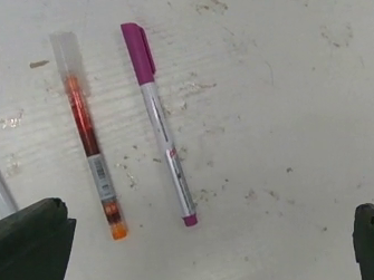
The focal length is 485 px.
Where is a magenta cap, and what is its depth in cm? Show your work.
Pixel: (138, 54)
Edges: (130, 23), (149, 82)
Apparent size = √((149 − 130)² + (82 − 23)²) = 62 px
Actual size ≈ 4.1 cm
Depth = focal length × actual size ÷ apparent size = 485 × 4.1 ÷ 62 = 32.1 cm
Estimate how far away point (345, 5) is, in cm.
34.8
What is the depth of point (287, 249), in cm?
34.4
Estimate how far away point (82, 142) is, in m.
0.32
